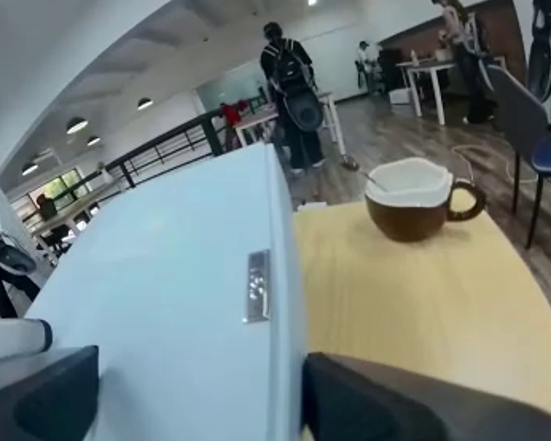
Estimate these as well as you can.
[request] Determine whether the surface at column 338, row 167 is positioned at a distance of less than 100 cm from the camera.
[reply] nope
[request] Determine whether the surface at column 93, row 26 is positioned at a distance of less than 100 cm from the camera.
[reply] nope
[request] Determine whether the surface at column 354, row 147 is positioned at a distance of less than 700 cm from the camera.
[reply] yep
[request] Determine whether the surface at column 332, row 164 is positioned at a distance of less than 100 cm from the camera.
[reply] nope
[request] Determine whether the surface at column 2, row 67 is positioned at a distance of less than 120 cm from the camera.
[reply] nope
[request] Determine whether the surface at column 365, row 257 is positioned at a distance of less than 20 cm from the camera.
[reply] nope
